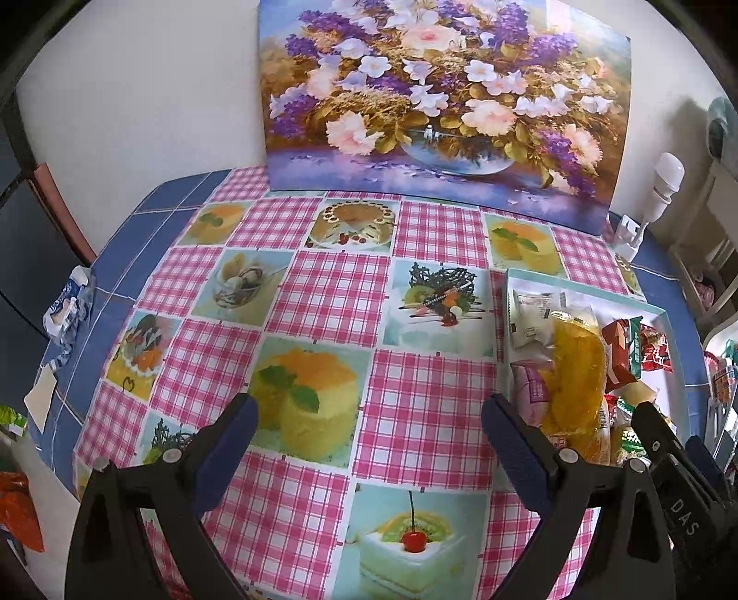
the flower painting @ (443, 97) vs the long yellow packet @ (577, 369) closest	The long yellow packet
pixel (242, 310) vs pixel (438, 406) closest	Pixel (438, 406)
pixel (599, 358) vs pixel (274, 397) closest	Pixel (599, 358)
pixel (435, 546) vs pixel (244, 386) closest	Pixel (435, 546)
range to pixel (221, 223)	42 centimetres
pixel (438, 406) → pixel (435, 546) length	13 centimetres
